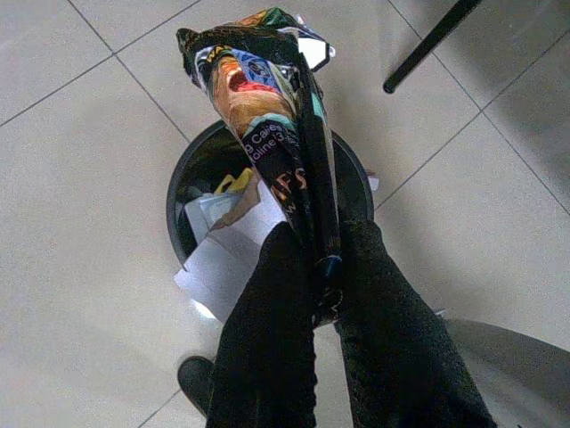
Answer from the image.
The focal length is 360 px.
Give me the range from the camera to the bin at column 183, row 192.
42.6cm.
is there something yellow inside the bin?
yes, there's a bit of something yellow in there.
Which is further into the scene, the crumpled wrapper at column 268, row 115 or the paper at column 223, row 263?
The paper is more distant.
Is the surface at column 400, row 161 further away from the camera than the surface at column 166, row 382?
yes
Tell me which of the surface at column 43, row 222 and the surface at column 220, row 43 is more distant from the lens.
The surface at column 43, row 222 is the more distant one.
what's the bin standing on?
the tiled floor
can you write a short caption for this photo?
a black gripper holds a crumpled, colourful wrapper over a round bin.
